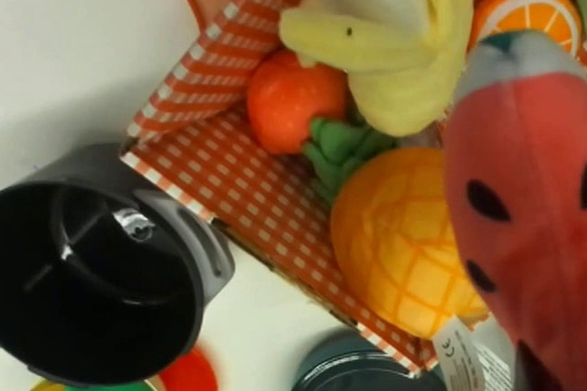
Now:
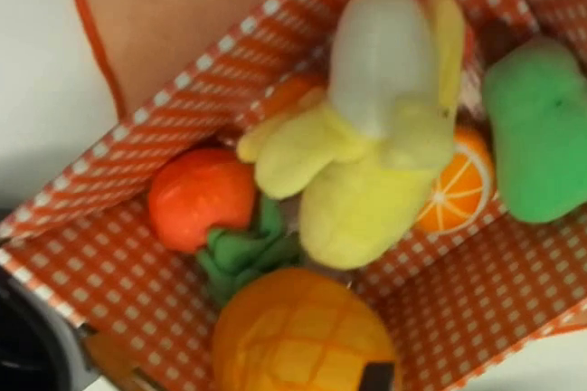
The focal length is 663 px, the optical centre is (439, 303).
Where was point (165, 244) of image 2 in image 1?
[266, 148]
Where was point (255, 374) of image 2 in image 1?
[386, 238]
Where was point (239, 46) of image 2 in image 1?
out of view
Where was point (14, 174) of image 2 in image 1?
[106, 109]
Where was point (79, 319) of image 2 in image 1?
[209, 215]
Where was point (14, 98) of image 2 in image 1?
[101, 29]
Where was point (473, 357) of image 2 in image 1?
out of view
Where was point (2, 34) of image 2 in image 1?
out of view
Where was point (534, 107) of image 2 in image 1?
out of view
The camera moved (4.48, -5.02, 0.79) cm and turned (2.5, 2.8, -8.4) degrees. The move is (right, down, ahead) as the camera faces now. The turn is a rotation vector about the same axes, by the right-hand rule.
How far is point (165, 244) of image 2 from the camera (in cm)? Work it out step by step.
In image 1: (266, 148)
Lens distortion: small
Without the rotation = (266, 148) rotated by (-2.5, -2.8, 8.4) degrees = (256, 150)
Shift in y = 150 − 244 = -94 px
Pixels from centre = 150 − 303 = -153 px
Depth = (focal length × move down − pixels from centre × move ahead) ÷ shift = (663 × (-5.02) − (-153) × 0.79) ÷ (-94) = (-3328.26 − (-120.87)) ÷ (-94) = -3207.39 ÷ (-94) = 34.1 cm
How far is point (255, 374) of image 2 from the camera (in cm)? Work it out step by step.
In image 1: (386, 238)
Lens distortion: small
Without the rotation = (386, 238) rotated by (-2.5, -2.8, 8.4) degrees = (362, 257)
Shift in y = 257 − 374 = -117 px
Pixels from centre = 257 − 303 = -46 px
Depth = (focal length × move down − pixels from centre × move ahead) ÷ shift = (663 × (-5.02) − (-46) × 0.79) ÷ (-117) = (-3328.26 − (-36.34)) ÷ (-117) = -3291.92 ÷ (-117) = 28.1 cm
